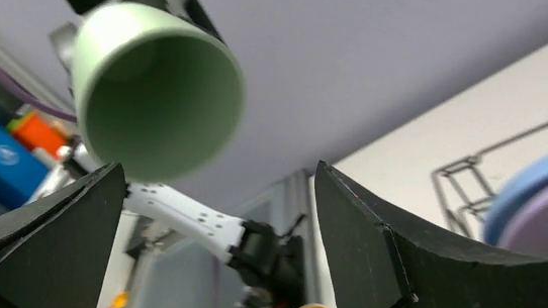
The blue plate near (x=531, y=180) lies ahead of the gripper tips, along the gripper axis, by 3 in.
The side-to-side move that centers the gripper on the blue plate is 9 in to the right.
